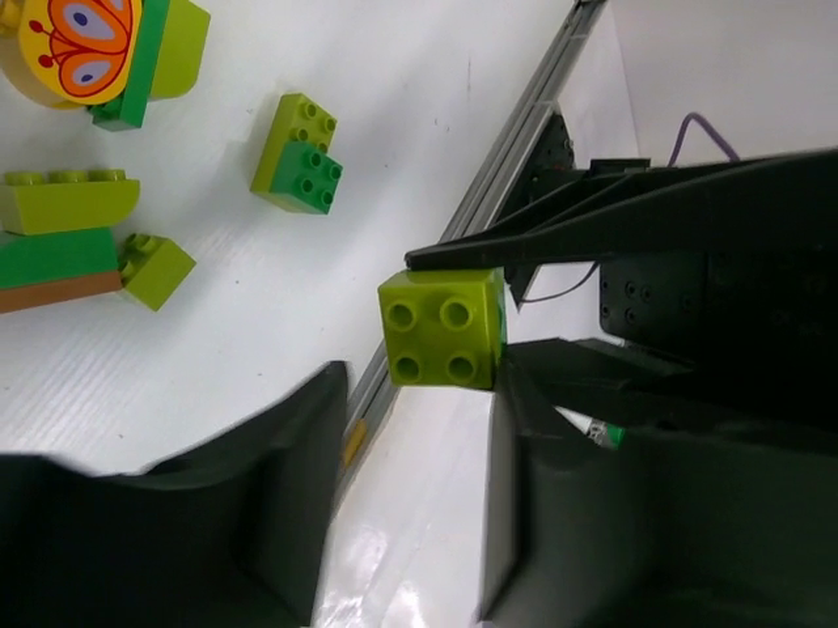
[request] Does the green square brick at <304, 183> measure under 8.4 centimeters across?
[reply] yes
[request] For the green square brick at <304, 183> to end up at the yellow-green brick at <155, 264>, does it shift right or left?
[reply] left
